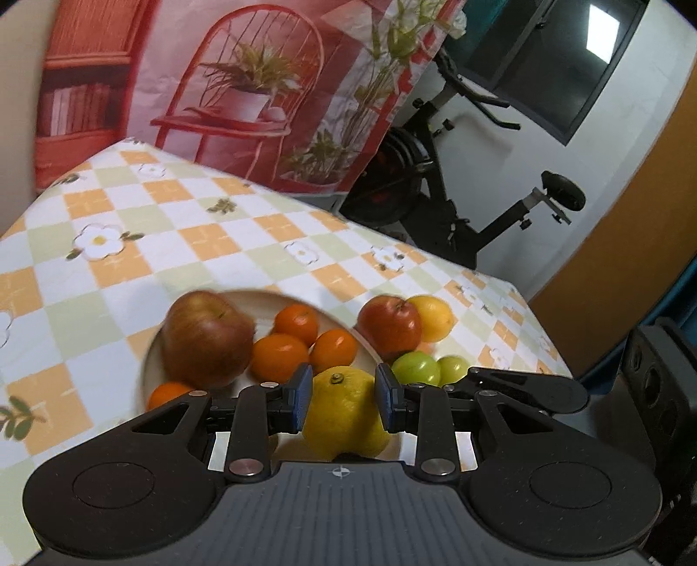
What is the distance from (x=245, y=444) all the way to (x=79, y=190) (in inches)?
15.32

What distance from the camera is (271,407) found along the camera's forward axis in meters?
0.102

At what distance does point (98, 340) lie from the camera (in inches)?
7.53

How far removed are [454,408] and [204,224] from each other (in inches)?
13.33

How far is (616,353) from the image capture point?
74.0cm

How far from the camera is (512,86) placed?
1.264m

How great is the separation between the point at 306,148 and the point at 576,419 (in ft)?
3.555

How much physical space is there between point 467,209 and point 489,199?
126mm

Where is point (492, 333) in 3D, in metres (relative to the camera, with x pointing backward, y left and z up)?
(-0.488, -0.245, -0.063)

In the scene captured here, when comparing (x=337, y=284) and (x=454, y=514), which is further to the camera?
(x=337, y=284)

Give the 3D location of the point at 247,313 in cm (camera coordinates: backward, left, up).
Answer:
(-26.7, 7.9, -1.6)

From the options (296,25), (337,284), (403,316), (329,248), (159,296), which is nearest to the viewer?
(159,296)

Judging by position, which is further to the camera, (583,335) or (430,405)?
(583,335)

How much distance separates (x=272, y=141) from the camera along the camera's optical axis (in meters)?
0.895

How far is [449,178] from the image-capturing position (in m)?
1.501

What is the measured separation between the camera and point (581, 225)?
3.858ft

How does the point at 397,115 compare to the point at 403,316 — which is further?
the point at 397,115

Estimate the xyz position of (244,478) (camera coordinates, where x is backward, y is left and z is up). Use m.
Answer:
(-0.058, 0.020, -0.038)

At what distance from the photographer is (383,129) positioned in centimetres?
121.8

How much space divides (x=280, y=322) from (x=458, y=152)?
1.524 meters

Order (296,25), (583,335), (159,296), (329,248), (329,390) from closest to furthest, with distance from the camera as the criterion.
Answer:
(329,390)
(159,296)
(329,248)
(296,25)
(583,335)

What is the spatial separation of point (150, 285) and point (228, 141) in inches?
26.79

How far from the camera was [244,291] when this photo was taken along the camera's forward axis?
10.49 inches
